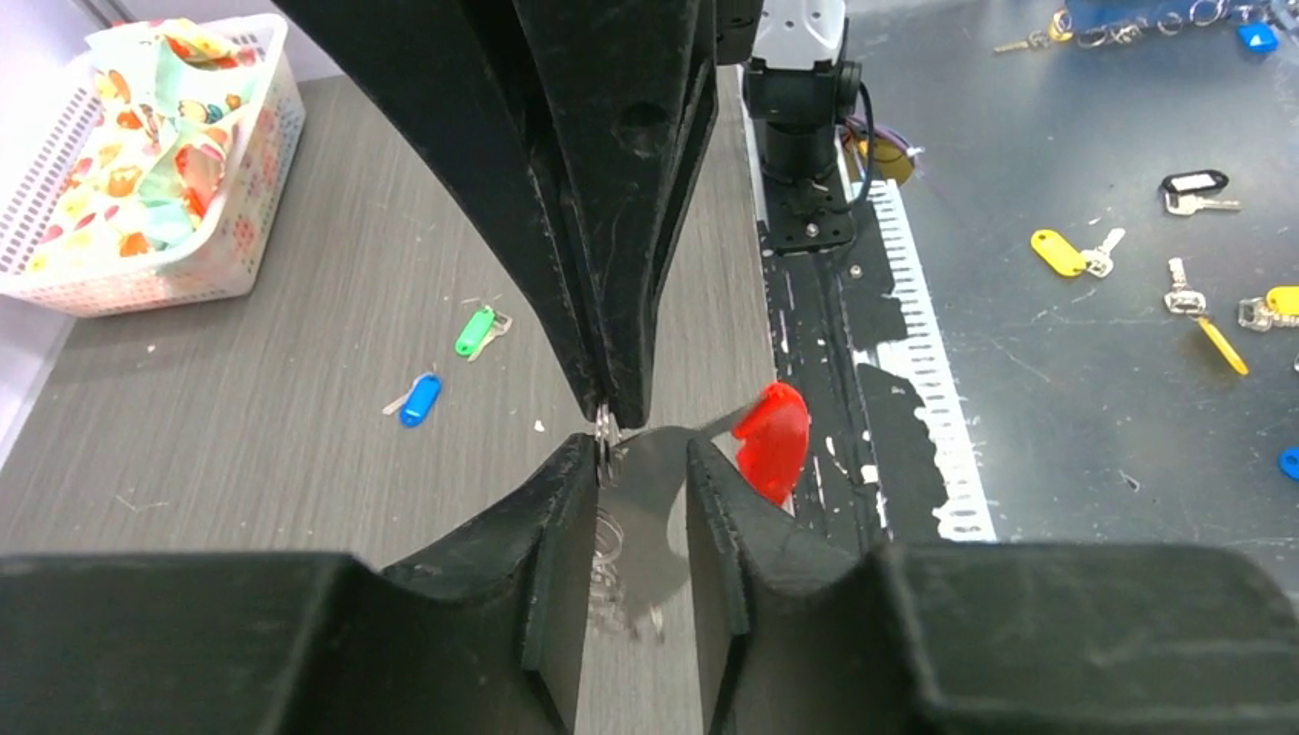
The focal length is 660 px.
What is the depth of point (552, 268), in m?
0.113
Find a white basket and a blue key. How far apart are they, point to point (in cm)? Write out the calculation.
White basket: at (204, 268), depth ≈ 59.3 cm
Blue key: at (426, 391), depth ≈ 56.0 cm
Gap in the image plane ≈ 24.0 cm
Depth gap = 59.3 - 56.0 = 3.3 cm
Straight-line distance = √(gap in the image plane² + depth gap²) = √(24.0² + 3.3²) = 24.2 cm
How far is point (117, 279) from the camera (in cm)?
57.5
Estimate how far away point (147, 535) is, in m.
0.539
